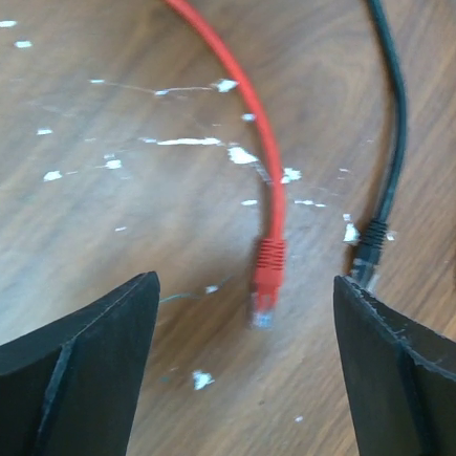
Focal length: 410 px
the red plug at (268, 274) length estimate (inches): 1.7
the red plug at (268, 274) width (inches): 0.5
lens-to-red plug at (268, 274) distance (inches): 7.8
